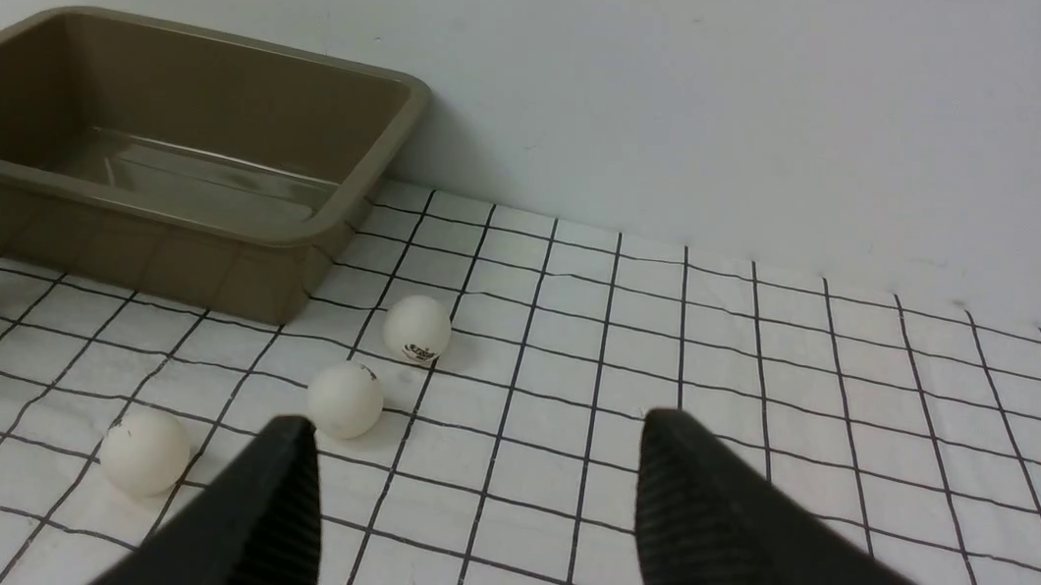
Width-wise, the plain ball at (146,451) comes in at 1.6 inches.
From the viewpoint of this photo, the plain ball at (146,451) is 16.7 inches away.
